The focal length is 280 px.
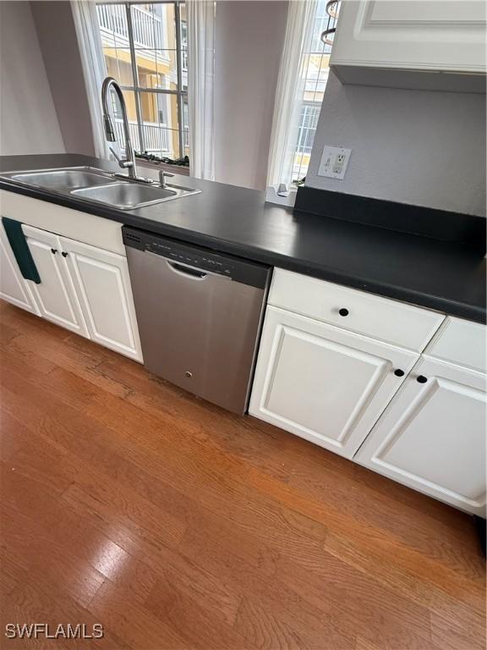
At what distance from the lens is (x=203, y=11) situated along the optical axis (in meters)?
2.30

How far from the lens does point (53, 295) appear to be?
4.96ft

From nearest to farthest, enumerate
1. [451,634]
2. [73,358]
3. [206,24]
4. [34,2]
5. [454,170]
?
1. [451,634]
2. [454,170]
3. [73,358]
4. [206,24]
5. [34,2]

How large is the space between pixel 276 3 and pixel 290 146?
3.24 feet

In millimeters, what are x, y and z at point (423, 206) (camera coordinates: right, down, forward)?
(714, -469, 1100)

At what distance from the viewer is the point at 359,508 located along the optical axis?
43.9 inches

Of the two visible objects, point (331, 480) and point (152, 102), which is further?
point (152, 102)

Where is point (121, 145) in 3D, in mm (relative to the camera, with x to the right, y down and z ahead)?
(-1618, -2380, 3664)

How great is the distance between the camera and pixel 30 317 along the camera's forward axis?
6.10 ft

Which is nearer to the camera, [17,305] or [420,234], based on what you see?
[420,234]

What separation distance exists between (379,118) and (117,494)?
1769 millimetres

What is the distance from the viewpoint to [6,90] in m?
3.10

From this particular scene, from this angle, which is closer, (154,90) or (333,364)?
(333,364)

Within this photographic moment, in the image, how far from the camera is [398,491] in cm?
118

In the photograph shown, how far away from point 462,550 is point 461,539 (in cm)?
4

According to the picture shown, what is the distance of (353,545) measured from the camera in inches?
39.9

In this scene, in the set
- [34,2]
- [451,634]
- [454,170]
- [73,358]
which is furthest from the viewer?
[34,2]

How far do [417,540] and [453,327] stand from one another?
0.87m

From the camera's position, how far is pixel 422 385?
838mm

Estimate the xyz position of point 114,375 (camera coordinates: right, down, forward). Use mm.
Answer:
(-714, 279, 1532)

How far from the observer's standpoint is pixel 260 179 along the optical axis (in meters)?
2.96

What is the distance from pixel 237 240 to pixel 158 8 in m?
3.56

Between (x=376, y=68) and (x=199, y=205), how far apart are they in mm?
743
